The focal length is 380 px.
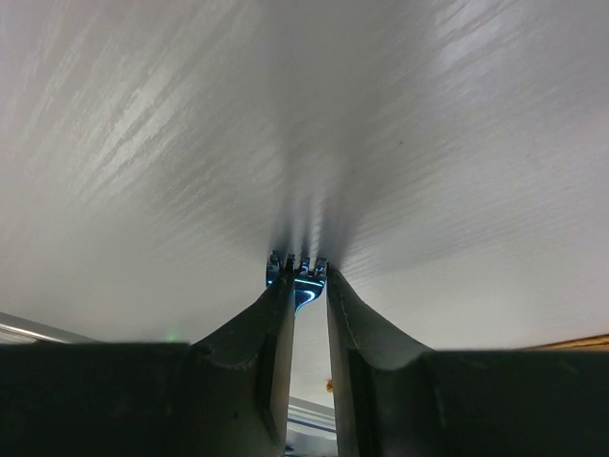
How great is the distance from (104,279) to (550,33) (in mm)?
183

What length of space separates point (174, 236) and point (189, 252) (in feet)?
0.037

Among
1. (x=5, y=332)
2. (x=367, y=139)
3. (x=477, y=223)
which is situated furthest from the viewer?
(x=5, y=332)

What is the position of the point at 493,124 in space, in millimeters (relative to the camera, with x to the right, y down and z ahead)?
(41, -22, 80)

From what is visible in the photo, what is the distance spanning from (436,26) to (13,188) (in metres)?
0.130

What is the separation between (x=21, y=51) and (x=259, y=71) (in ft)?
0.164

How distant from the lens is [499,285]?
13.7cm

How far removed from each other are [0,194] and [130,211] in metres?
0.044

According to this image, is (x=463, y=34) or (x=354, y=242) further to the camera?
(x=354, y=242)

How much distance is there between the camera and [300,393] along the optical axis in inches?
14.05

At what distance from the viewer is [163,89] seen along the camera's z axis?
8.2 centimetres

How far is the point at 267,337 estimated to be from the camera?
8.0cm

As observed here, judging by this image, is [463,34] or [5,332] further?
[5,332]

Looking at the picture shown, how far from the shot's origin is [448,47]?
67 millimetres

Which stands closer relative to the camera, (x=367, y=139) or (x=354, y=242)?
(x=367, y=139)

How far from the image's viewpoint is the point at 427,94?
0.076m

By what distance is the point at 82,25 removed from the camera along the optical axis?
7.2cm

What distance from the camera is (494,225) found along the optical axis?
108 millimetres

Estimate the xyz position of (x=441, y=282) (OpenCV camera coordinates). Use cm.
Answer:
(5.1, 2.0, 14.0)

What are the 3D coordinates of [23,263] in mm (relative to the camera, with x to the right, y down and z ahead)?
(-126, 16, 168)

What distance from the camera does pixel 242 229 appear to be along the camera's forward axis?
0.409 feet

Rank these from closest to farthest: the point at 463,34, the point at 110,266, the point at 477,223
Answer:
1. the point at 463,34
2. the point at 477,223
3. the point at 110,266

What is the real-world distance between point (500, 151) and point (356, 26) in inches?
1.76
